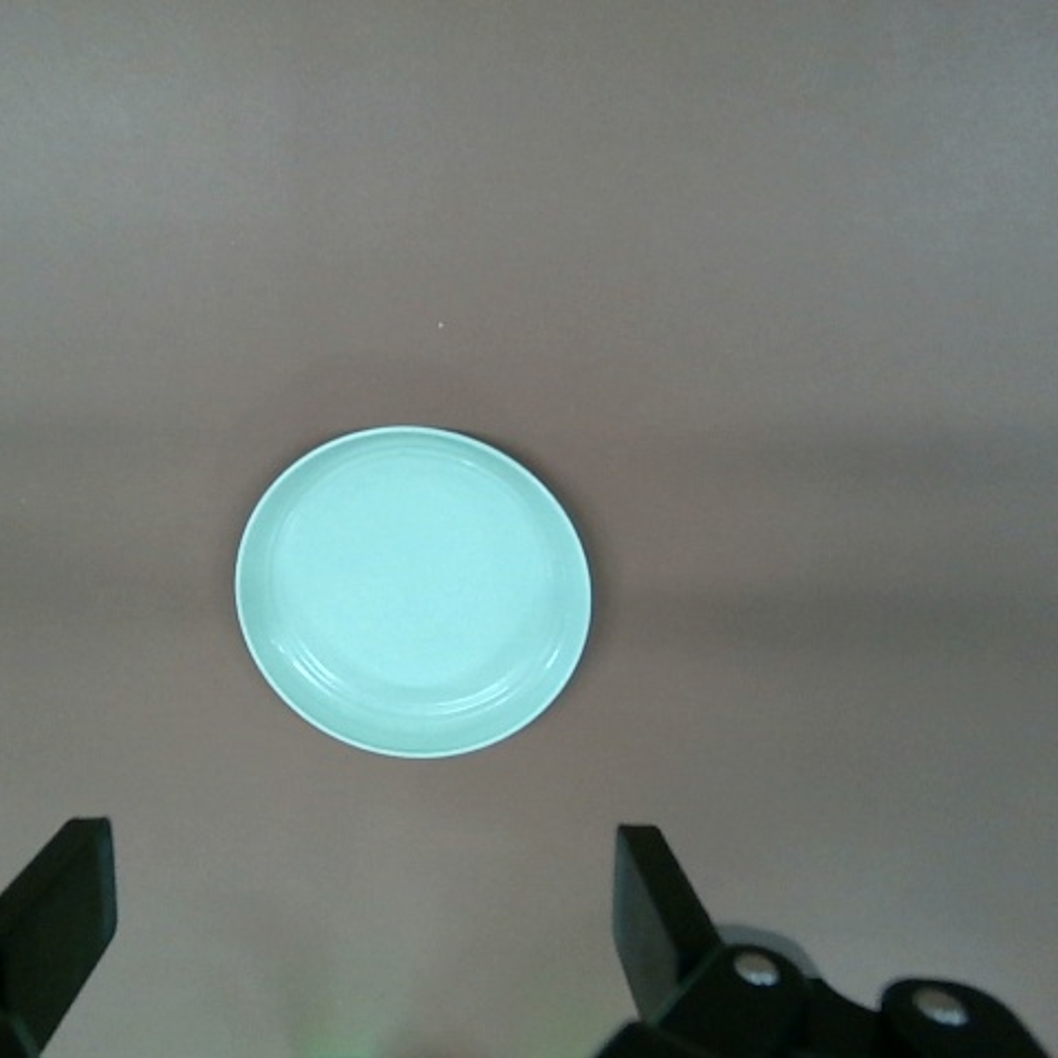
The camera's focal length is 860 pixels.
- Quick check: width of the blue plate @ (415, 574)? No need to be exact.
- Approx. 20 centimeters.
